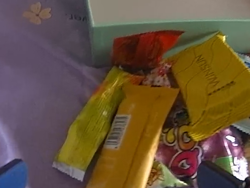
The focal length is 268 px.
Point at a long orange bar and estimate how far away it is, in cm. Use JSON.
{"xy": [129, 158], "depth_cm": 19.4}
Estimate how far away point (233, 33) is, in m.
0.265
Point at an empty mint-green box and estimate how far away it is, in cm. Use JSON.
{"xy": [213, 27], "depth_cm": 25.4}
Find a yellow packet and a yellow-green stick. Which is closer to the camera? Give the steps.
Yellow packet: pixel (219, 85), depth ≈ 19.5 cm
Yellow-green stick: pixel (90, 128), depth ≈ 22.2 cm
Depths: 19.5 < 22.2
Answer: yellow packet
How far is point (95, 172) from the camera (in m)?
0.203
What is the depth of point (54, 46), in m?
0.295
